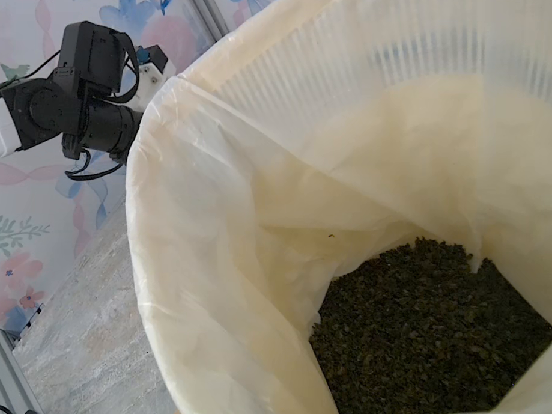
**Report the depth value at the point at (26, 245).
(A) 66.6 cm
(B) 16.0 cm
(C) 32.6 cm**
A

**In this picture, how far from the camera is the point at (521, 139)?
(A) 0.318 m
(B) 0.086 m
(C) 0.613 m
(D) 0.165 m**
A

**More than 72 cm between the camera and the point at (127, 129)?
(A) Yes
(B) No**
B

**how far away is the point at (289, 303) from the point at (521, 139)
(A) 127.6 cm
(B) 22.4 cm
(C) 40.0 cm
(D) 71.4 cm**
B

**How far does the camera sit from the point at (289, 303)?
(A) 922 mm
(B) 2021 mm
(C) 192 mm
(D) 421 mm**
D

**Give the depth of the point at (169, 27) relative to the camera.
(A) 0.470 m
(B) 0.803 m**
B

